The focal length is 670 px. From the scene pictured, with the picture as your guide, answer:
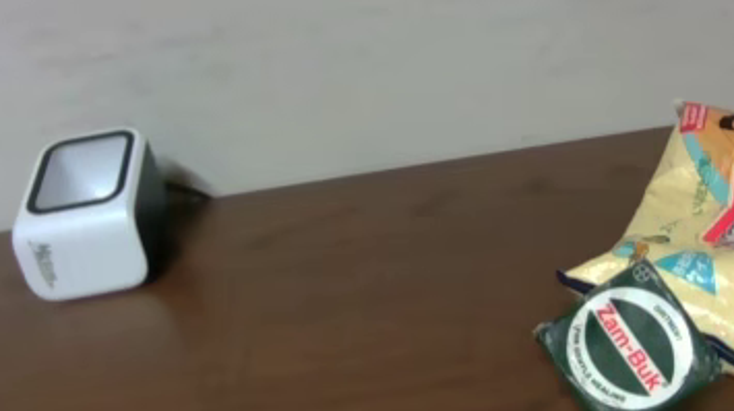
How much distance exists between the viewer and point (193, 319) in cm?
46.5

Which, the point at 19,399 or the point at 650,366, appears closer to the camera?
the point at 650,366

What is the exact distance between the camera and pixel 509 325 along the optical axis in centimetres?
38.8

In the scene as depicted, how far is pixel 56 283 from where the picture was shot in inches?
19.82

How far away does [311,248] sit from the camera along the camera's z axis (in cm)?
52.0

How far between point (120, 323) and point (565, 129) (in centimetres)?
40.1

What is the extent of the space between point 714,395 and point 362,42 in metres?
0.388

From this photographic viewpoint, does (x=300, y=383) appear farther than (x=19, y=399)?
No

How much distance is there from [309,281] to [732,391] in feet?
0.922

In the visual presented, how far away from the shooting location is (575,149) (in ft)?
1.933

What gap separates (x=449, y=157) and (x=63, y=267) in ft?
1.063

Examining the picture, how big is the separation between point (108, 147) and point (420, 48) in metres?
0.258

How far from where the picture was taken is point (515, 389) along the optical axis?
34.1 centimetres

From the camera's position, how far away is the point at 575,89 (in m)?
0.586

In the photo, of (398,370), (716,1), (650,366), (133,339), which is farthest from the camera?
(716,1)

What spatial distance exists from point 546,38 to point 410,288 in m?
0.263

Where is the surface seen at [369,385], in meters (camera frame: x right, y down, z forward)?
(0.002, 0.100, 0.368)

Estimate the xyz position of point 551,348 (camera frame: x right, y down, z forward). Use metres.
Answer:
(0.086, 0.066, 0.300)

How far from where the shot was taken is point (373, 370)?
378 millimetres

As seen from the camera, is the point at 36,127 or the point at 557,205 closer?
the point at 557,205

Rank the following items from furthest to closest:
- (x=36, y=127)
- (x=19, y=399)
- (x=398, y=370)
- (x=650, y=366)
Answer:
(x=36, y=127) → (x=19, y=399) → (x=398, y=370) → (x=650, y=366)

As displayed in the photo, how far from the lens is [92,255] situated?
49.1 cm

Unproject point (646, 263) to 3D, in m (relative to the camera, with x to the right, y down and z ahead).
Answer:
(0.134, 0.028, 0.307)
